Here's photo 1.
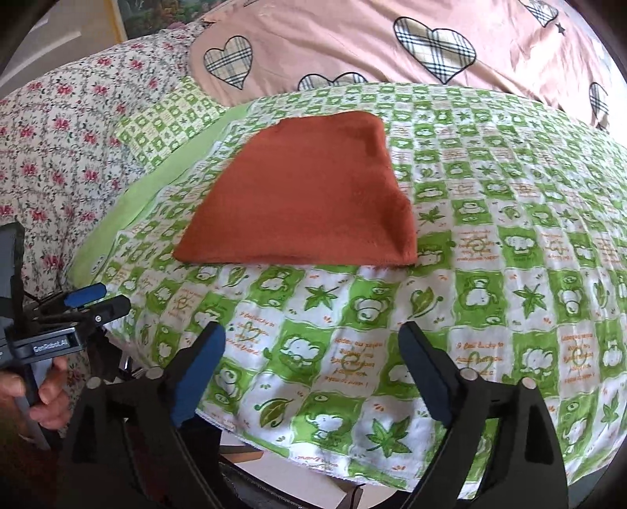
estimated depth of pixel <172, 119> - 57.4 cm.
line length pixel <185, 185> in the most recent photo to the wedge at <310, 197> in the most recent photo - 31.9 cm.
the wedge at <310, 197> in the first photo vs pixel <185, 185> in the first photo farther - Pixel <185, 185> in the first photo.
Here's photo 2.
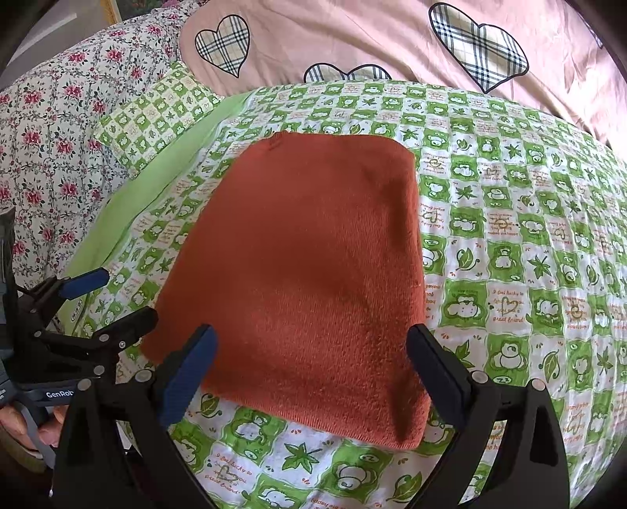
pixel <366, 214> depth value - 19.2 cm.
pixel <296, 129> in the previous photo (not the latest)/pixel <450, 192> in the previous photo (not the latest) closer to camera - Pixel <450, 192> in the previous photo (not the latest).
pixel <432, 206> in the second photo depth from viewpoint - 23.3 cm.
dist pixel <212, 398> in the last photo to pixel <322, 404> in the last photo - 9.5 cm.
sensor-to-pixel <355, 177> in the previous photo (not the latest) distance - 22.5 cm.
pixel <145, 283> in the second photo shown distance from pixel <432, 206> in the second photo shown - 35.1 cm.
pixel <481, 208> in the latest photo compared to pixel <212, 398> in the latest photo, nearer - Pixel <212, 398> in the latest photo.
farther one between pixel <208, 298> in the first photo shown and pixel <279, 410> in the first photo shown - Pixel <208, 298> in the first photo shown.
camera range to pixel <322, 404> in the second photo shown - 12.4 cm.
